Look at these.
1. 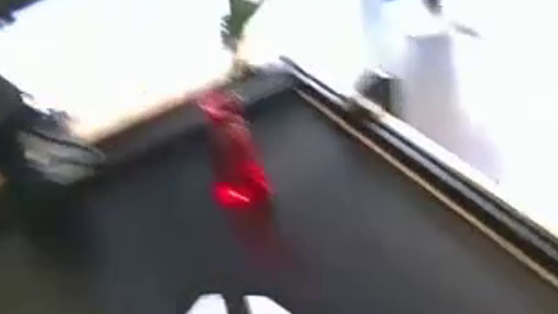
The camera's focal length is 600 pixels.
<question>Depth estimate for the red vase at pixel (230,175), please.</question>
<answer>62.2 centimeters</answer>
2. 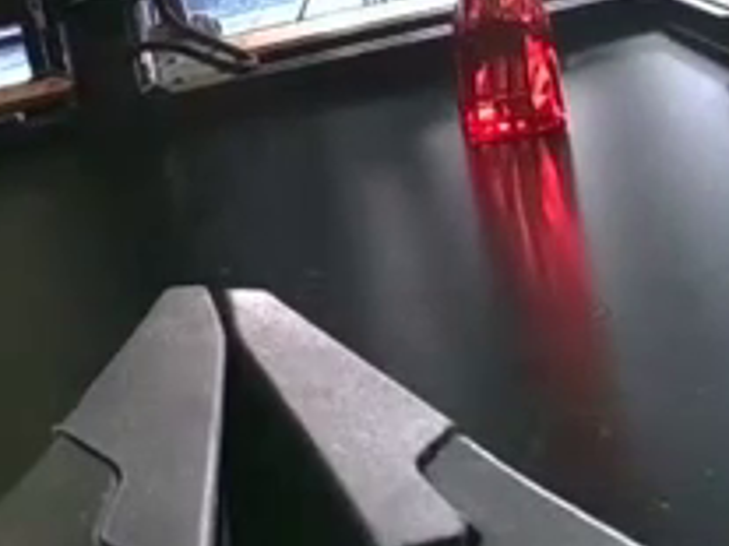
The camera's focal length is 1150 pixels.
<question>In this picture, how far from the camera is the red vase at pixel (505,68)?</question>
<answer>63.4 centimeters</answer>
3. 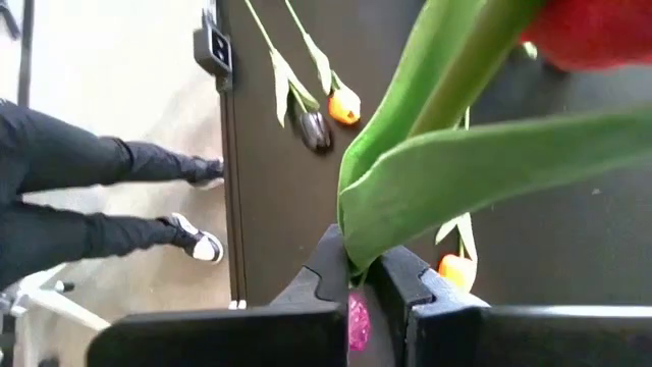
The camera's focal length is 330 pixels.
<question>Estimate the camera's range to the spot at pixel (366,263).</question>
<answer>8.7 centimeters</answer>
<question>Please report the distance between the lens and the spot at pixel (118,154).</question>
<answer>94.9 centimeters</answer>
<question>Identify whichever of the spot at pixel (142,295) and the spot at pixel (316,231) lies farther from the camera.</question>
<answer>The spot at pixel (142,295)</answer>
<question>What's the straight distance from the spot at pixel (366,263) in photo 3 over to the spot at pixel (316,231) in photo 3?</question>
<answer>31.4 centimeters</answer>
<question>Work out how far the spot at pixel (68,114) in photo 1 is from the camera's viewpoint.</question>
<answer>81.9 centimeters</answer>
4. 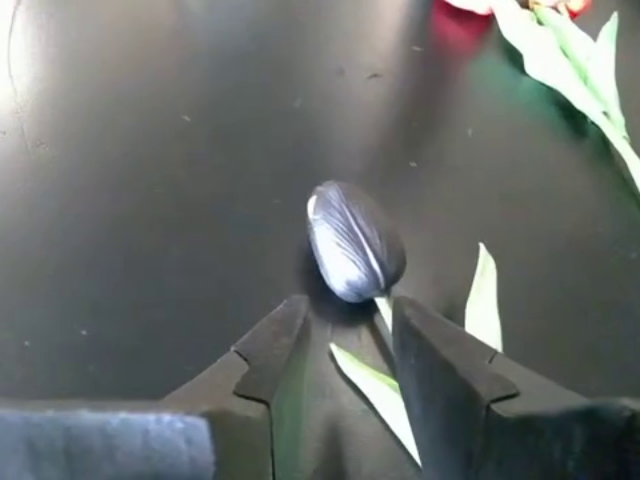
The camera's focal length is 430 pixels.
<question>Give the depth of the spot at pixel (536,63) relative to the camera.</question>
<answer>24.9 centimeters</answer>
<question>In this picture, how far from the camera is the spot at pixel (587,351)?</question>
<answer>16.8 centimeters</answer>
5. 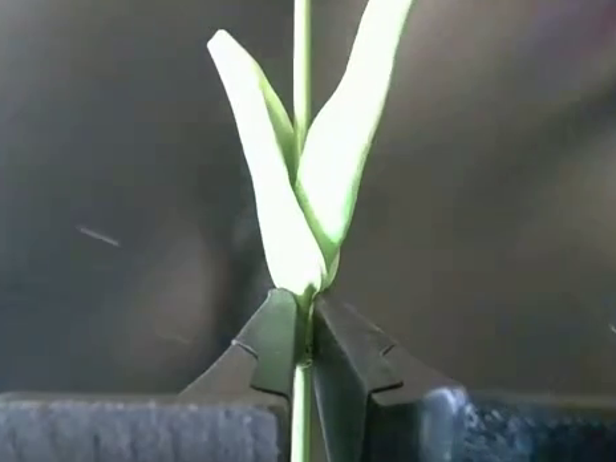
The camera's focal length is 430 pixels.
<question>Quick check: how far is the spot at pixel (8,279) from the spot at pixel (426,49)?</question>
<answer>21.9 centimeters</answer>
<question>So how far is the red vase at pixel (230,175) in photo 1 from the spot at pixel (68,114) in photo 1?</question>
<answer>32.4 centimeters</answer>
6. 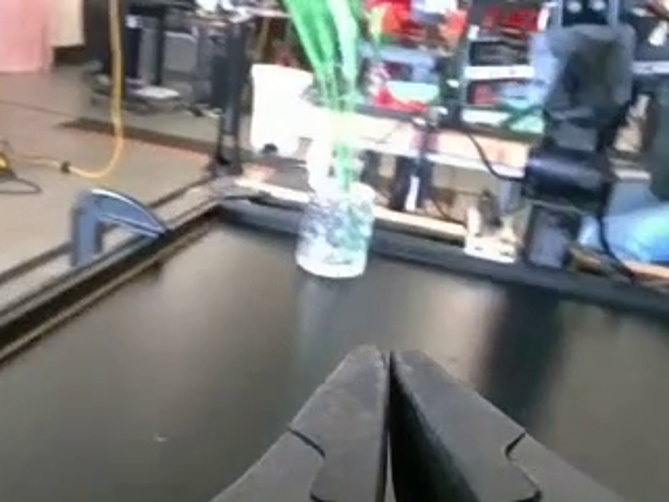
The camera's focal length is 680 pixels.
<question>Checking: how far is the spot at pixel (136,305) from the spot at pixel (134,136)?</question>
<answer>467.8 centimeters</answer>
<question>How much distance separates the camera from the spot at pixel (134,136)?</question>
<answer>493.0 centimeters</answer>
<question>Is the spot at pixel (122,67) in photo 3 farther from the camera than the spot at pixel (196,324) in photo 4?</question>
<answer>Yes</answer>
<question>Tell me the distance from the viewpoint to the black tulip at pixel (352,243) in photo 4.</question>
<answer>14.8 centimeters</answer>
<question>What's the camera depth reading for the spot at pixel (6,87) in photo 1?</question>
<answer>61.9 centimeters</answer>
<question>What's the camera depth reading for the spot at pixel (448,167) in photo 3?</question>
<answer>7.3 centimeters</answer>
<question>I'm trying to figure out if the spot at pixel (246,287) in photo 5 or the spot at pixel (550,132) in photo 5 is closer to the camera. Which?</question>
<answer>The spot at pixel (246,287) in photo 5</answer>
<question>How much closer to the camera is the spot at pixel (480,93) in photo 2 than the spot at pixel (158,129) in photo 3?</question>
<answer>86.3 centimeters</answer>
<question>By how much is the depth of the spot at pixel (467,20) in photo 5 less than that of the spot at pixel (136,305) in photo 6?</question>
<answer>28.3 centimeters</answer>
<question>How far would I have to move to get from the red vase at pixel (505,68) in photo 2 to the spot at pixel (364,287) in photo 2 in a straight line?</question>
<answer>18.1 centimeters</answer>
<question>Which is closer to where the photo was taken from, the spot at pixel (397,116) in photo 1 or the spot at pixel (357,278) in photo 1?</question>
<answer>The spot at pixel (357,278) in photo 1</answer>
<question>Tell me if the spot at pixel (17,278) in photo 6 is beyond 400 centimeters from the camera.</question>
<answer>No</answer>
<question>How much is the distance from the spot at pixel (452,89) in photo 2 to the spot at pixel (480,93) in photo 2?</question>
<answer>9.6 centimeters</answer>
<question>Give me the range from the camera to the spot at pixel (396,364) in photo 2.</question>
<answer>45.8 centimeters</answer>
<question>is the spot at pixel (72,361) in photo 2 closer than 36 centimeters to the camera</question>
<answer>No</answer>
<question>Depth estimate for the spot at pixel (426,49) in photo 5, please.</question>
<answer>22.8 centimeters</answer>
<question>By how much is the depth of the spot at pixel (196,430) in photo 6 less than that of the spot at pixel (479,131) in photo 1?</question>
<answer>170.4 centimeters</answer>
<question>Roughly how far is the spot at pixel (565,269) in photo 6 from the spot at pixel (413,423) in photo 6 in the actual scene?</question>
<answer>65.8 centimeters</answer>
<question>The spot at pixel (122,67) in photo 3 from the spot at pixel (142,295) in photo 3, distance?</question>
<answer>107.7 centimeters</answer>
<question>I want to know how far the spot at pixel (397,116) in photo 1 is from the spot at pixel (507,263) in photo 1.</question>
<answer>23.9 centimeters</answer>
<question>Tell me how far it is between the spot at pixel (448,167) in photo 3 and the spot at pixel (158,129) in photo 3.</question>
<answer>166.8 centimeters</answer>
